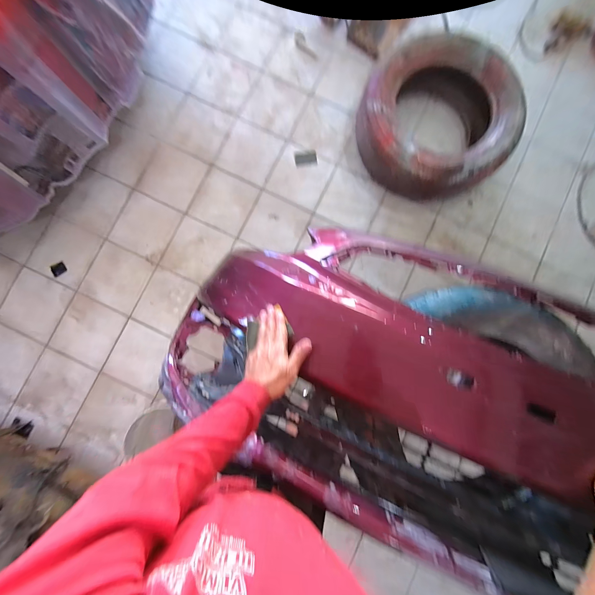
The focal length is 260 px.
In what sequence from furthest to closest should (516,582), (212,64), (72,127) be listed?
(212,64) → (72,127) → (516,582)

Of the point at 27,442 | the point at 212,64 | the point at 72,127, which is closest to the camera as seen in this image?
the point at 72,127

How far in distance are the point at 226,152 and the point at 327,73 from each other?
73.8 cm

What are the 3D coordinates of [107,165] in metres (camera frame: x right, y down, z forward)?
(-0.959, -0.666, 1.336)

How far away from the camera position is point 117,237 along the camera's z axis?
133.4cm

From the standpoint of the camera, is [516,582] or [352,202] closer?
[516,582]

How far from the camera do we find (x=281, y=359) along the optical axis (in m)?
0.488

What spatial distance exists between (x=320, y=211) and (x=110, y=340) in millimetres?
1234

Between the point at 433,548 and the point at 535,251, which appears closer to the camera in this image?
the point at 433,548

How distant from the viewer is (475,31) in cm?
138.4

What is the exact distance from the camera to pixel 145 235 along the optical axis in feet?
4.404

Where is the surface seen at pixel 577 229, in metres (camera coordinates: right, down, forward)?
(1.390, -0.338, 1.311)

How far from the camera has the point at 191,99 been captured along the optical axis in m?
1.384

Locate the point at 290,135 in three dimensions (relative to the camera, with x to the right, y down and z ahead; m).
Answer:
(-0.036, -0.863, 1.411)

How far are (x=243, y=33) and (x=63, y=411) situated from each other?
7.051ft

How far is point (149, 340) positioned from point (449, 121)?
1851 mm

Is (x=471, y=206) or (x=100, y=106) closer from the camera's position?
(x=100, y=106)

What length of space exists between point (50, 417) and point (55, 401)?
0.077 m

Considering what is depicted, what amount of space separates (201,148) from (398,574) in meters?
2.324

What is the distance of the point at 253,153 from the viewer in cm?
138.5

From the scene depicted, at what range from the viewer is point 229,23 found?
1.438 metres

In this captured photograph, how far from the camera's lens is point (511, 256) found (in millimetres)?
1326

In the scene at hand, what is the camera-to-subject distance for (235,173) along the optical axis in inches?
53.86
